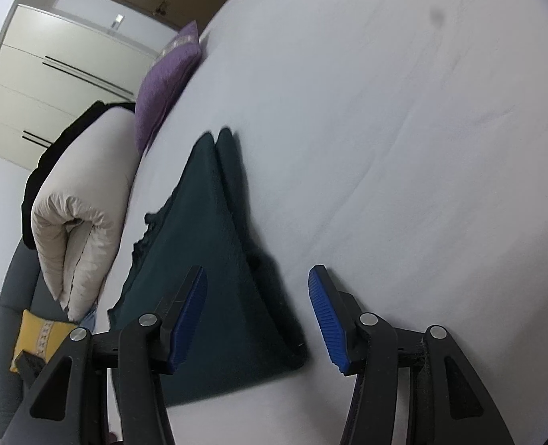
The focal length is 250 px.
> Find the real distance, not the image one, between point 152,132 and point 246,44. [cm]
47.2
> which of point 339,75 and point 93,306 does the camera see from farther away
point 93,306
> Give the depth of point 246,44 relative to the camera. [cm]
32.4
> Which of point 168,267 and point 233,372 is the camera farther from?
point 168,267
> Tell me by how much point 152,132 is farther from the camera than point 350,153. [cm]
52.1
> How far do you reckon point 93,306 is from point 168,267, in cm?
88.3
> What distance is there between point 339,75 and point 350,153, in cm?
7.2
